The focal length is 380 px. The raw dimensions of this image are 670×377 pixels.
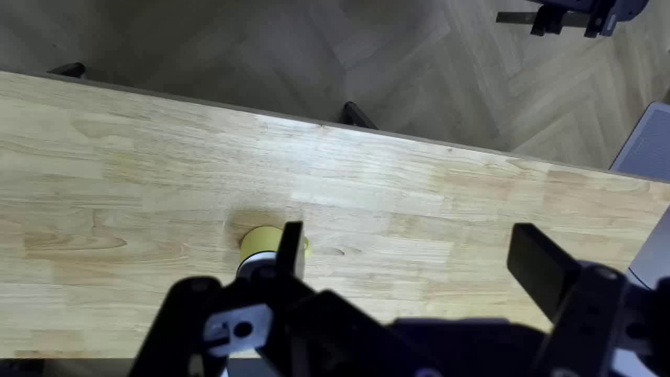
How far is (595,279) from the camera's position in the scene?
112 mm

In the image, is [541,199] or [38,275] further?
[541,199]

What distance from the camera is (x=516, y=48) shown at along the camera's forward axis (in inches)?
53.40

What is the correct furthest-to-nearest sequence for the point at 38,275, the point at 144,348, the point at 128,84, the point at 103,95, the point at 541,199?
1. the point at 128,84
2. the point at 541,199
3. the point at 38,275
4. the point at 103,95
5. the point at 144,348

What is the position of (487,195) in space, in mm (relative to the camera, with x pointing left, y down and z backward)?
(-284, 9, -725)

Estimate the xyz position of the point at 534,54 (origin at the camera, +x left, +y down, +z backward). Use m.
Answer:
(-0.710, -0.487, -1.380)

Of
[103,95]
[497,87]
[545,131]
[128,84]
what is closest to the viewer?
[103,95]

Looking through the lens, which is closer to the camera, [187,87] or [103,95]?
[103,95]

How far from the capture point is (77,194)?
0.578 m

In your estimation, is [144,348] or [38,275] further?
[38,275]

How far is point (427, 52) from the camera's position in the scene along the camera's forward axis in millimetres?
1296

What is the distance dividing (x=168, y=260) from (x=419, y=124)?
40.20 inches

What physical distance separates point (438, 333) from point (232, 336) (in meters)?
0.059

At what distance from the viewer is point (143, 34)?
112.1 centimetres

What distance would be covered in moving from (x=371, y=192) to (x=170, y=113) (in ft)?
1.127

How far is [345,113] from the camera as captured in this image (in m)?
1.327

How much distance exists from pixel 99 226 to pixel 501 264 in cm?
76.2

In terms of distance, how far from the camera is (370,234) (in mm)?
717

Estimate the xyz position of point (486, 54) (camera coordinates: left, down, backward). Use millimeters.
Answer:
(-522, -474, -1342)

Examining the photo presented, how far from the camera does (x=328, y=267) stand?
0.733 meters

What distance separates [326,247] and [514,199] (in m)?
0.375

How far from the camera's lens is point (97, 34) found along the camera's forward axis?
1.100m

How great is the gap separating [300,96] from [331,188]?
2.320 ft
